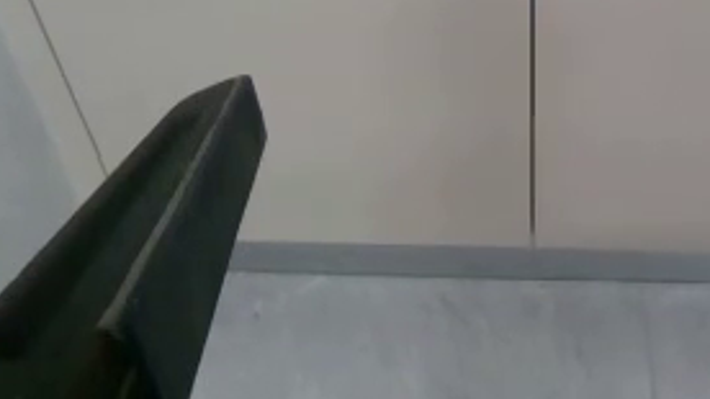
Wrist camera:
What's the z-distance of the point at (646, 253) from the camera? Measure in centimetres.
86.9 cm
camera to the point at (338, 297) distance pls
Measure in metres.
1.032 m
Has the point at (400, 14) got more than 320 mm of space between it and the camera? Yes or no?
yes
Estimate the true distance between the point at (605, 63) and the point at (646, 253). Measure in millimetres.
268 mm
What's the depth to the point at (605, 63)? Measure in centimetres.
69.4 cm
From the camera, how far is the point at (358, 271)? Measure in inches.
41.0 in
